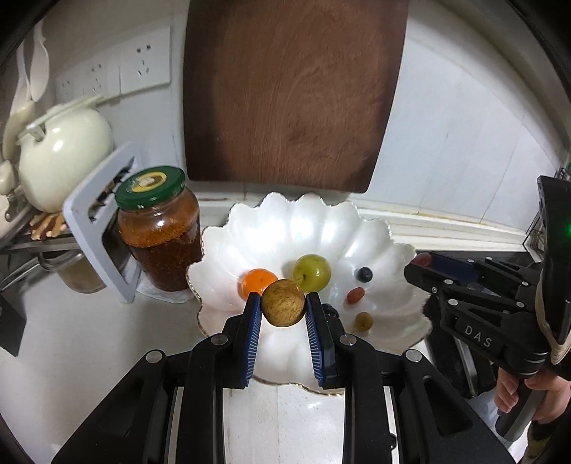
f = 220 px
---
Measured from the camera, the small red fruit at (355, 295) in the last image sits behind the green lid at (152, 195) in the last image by 8.6 cm.
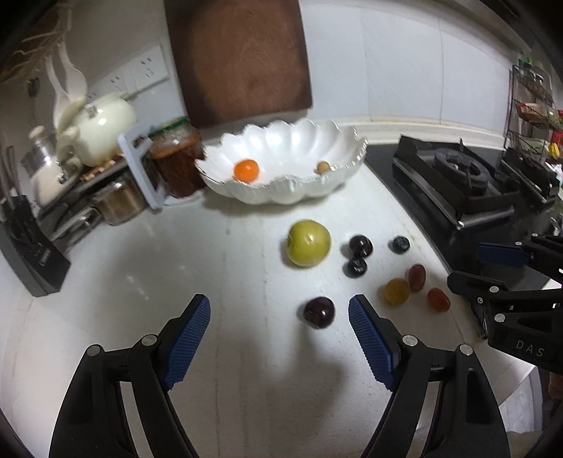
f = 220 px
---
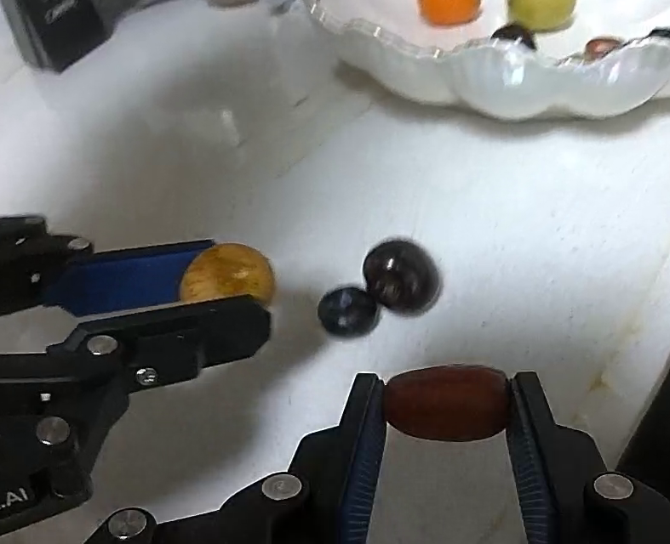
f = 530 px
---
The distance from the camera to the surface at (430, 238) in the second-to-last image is 22.6 cm.
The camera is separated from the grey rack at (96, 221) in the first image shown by 16.8 cm.
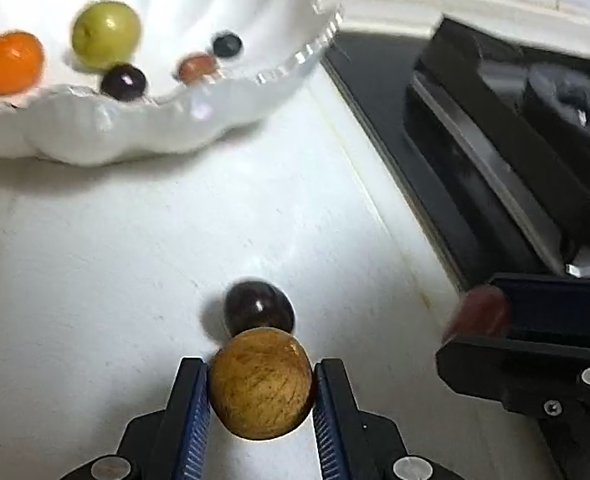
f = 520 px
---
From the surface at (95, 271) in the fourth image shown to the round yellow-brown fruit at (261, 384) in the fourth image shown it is 13.0 cm.
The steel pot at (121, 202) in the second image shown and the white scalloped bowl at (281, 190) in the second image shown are 33.0 cm apart.
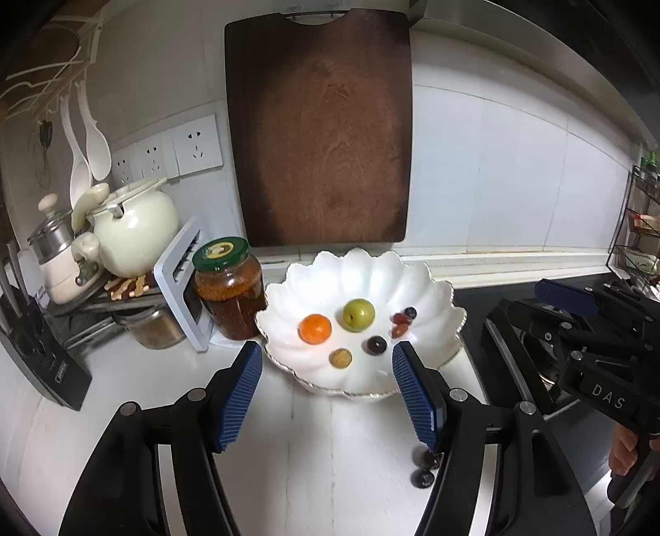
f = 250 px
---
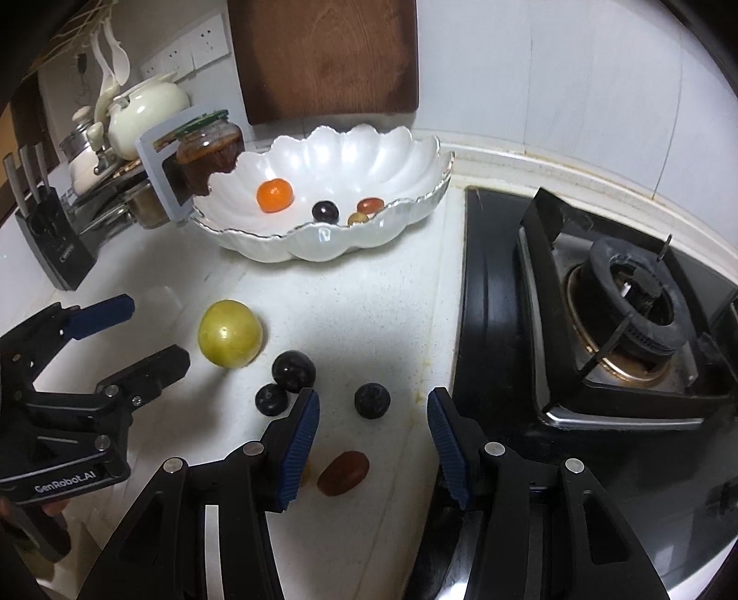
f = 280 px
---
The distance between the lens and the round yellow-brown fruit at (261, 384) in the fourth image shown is 10.8 cm.
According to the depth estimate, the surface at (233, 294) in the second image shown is 22.2 cm from the camera.
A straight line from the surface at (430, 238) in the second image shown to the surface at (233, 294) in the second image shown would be 24.8 cm long.
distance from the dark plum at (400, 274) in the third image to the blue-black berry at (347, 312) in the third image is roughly 2.4 cm
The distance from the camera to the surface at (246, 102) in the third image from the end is 23.3 cm.
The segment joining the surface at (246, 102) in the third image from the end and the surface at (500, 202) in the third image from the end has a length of 15.6 cm.
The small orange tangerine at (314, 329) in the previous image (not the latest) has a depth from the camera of 34.7 cm.
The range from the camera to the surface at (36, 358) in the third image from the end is 17.5 cm.
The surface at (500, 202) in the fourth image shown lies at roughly 28.2 cm from the camera.
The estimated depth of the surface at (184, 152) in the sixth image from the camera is 27.2 cm.
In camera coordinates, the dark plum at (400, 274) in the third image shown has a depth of 18.5 cm.
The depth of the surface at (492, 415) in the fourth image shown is 18.8 cm.
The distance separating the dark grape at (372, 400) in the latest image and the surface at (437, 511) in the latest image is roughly 7.6 cm.
